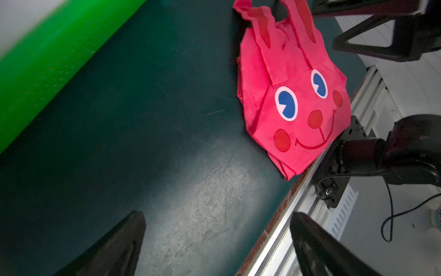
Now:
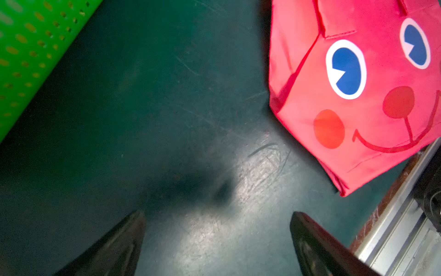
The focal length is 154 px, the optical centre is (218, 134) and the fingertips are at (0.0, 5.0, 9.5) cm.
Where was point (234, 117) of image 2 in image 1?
[196, 127]
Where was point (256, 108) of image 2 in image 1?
[212, 122]
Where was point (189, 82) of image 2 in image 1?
[165, 101]
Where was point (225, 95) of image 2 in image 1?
[190, 111]
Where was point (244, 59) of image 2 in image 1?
[204, 88]
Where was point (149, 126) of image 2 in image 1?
[134, 130]
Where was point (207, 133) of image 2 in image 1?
[176, 137]
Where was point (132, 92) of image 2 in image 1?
[122, 105]
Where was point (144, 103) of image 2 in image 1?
[131, 114]
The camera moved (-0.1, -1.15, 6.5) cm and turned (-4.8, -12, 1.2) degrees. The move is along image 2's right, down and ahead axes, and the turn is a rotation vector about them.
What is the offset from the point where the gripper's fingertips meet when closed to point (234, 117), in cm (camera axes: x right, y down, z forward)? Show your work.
Same point in image 1: (196, 127)
Lens distortion: small
With the camera's turn undone = (196, 127) rotated by (4.8, 12, -1.2) degrees = (228, 114)
Shift in x = 228 − 234 = -6 px, too small to triangulate
Depth ≈ 14.4 cm
Right of the camera = (x − centre x) × depth / focal length = (234 − 218) × 14.4 / 154 = 1.5 cm
Down from the camera = (y − centre y) × depth / focal length = (117 − 134) × 14.4 / 154 = -1.6 cm
Offset = (right, down, depth) − fingertips = (1.5, -1.6, 14.4) − (0.0, 5.0, 9.5) = (1.5, -6.6, 4.9) cm
Between the fingers? no
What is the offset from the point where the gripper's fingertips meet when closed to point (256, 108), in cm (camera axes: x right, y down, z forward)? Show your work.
Same point in image 1: (212, 122)
Lens distortion: small
With the camera's turn undone = (212, 122) rotated by (4.8, 12, -1.2) degrees = (244, 108)
Shift in x = 244 − 256 = -12 px
Pixels from centre = 244 − 218 = 26 px
Depth = (focal length × move right − pixels from centre × move ahead) / shift = (154 × (-0.1) − 26 × 6.5) / (-12) = (-15.4 − 169) / (-12) = -184.4 / (-12) = 15.4 cm
Right of the camera ≈ 3.8 cm
Down from the camera ≈ -2.4 cm
Offset = (right, down, depth) − fingertips = (3.8, -2.4, 15.4) − (0.0, 5.0, 9.5) = (3.8, -7.4, 5.9) cm
Between the fingers? no
